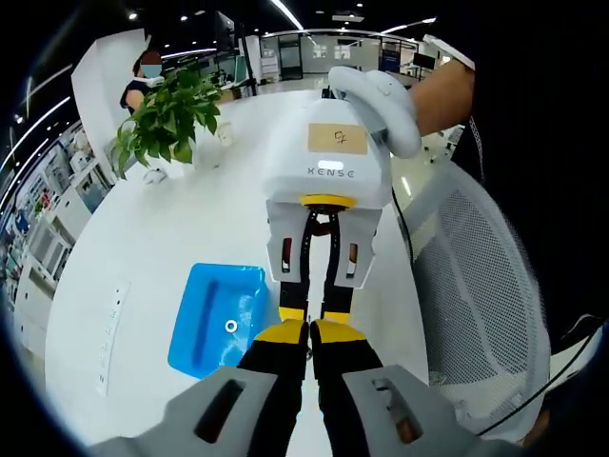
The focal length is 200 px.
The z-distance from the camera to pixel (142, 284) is 305 millimetres.
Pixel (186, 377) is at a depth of 199 millimetres.
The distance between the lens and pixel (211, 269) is 280 millimetres.
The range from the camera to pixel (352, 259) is 147 millimetres.
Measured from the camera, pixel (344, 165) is 77 millimetres away.
